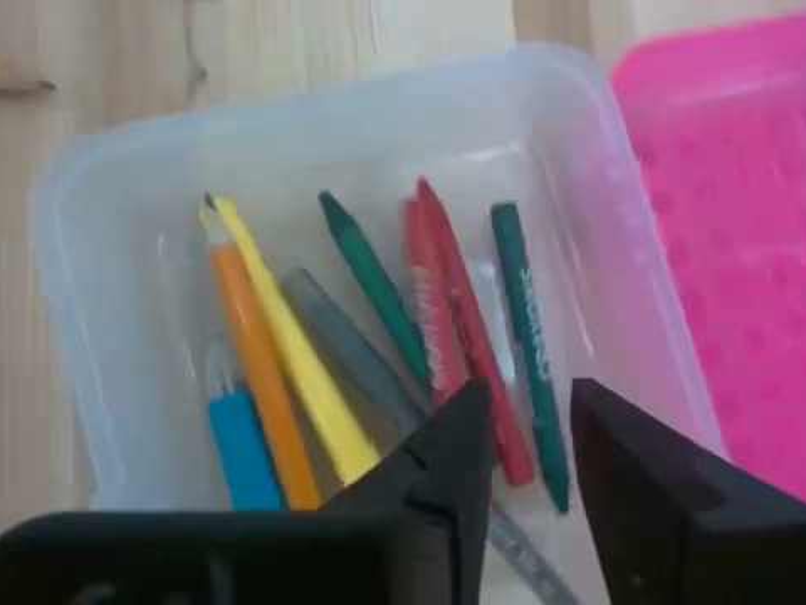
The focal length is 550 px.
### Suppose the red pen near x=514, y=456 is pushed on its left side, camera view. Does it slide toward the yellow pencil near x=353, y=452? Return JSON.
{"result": "no"}

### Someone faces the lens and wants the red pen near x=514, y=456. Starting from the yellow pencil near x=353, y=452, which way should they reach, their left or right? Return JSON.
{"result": "left"}

